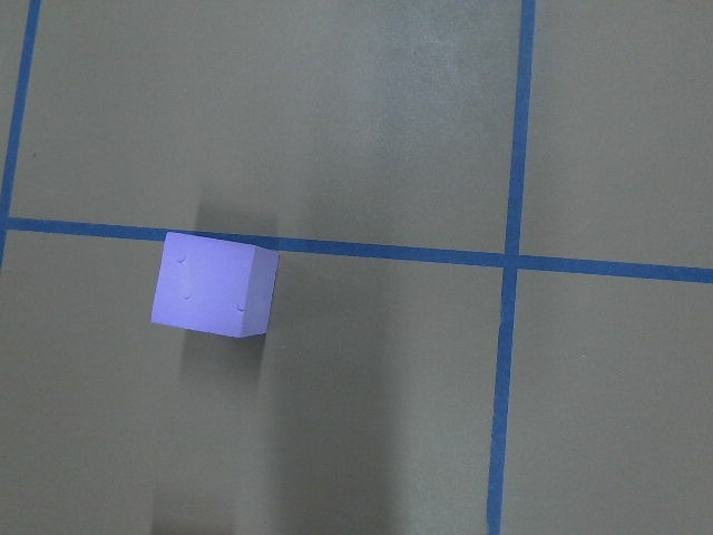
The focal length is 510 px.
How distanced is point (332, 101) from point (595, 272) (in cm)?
23.3

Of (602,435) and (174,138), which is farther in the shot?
(174,138)

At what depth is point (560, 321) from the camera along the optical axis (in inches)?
14.48

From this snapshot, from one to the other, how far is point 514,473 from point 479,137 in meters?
0.24

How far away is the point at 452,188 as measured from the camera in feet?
1.26

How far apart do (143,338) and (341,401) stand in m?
0.16

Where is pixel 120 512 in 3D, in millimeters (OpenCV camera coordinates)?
(-178, 186, 387)

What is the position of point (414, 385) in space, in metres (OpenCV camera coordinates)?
(0.042, 0.087, 0.374)

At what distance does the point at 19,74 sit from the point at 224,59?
0.579ft

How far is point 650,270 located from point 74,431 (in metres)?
0.45

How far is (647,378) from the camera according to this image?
1.178 ft

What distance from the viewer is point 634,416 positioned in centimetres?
35.8

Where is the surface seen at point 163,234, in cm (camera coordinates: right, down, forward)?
(-15.1, -2.4, 40.2)

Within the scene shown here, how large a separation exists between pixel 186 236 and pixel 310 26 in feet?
0.65

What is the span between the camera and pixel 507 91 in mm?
385

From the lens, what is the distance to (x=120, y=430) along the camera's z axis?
39.2 centimetres

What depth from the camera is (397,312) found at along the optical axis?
38.0 cm

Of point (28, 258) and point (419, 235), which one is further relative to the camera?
point (28, 258)

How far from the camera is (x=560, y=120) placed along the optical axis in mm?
379

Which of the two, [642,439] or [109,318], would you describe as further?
[109,318]

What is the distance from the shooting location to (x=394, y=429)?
37.3 cm
